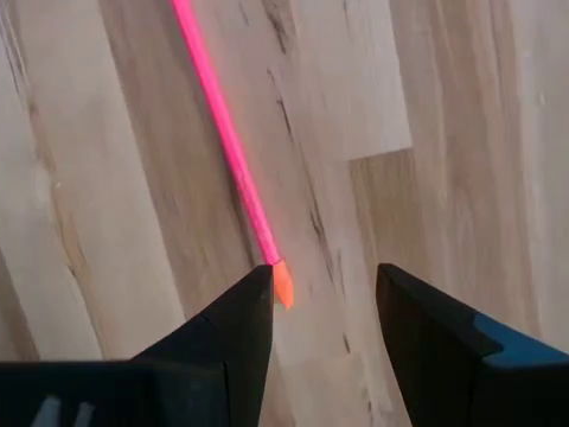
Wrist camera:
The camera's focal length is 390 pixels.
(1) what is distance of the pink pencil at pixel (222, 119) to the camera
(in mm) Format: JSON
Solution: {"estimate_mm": 184}
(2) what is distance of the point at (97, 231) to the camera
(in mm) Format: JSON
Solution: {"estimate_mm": 199}
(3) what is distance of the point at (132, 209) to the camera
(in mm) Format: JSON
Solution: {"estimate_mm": 196}
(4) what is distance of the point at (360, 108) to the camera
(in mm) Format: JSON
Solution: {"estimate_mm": 181}
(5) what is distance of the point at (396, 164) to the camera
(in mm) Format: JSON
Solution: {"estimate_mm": 184}
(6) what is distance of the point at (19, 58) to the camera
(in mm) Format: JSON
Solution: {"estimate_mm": 187}
